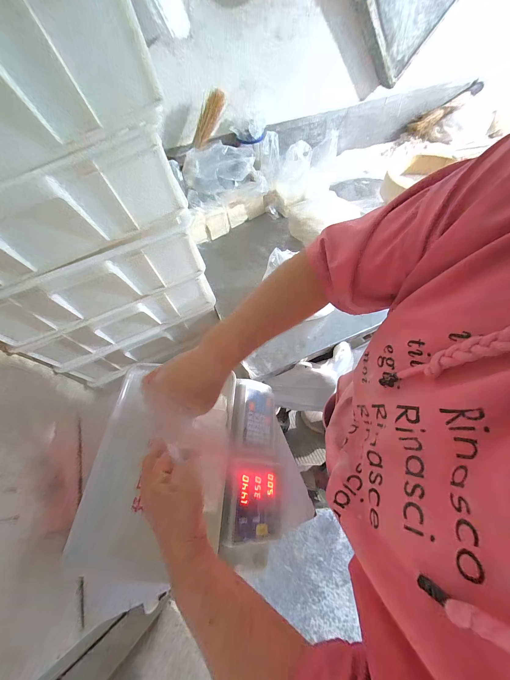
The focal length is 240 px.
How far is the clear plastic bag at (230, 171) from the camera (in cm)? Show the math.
Opposite edges: (186, 195), (265, 179)
Actual span ≈ 25.9 cm
Span in pixels = √((265 − 186)² + (195 − 179)²) = 81 px
Depth = focal length × actual span / span in pixels = 240 × 25.9 / 81 = 76.7 cm
